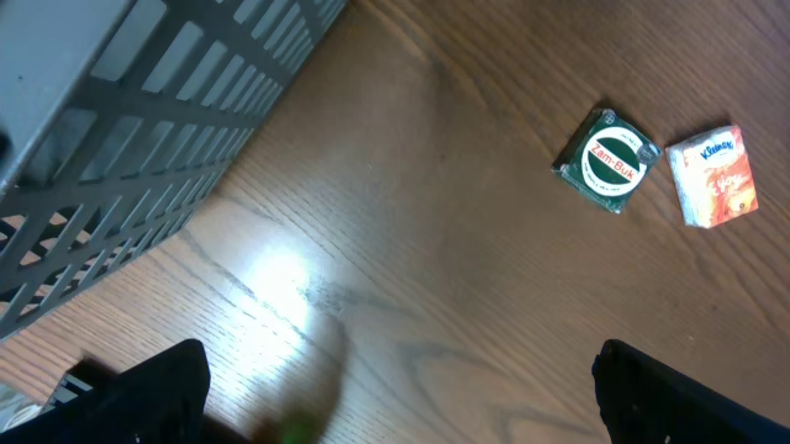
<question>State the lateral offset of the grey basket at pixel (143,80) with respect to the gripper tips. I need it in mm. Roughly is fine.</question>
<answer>left: 80 mm</answer>
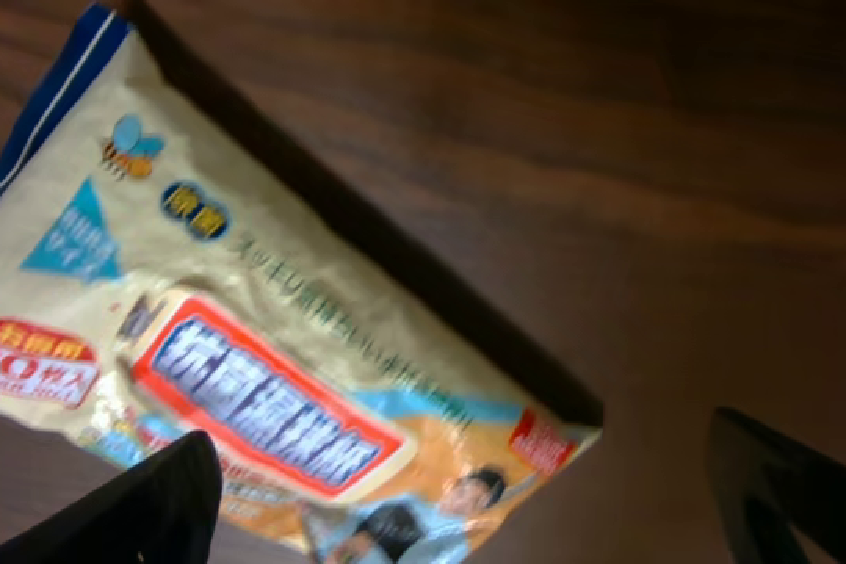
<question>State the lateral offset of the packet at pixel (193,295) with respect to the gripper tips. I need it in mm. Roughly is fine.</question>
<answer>left: 77 mm</answer>
